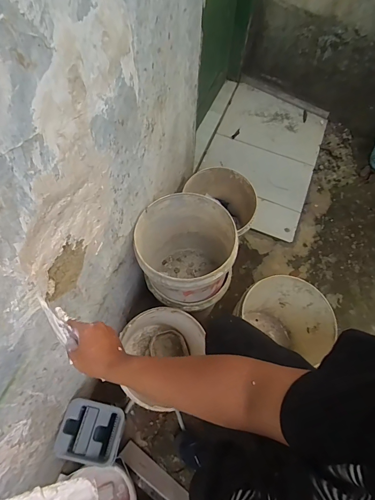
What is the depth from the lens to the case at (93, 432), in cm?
99.3
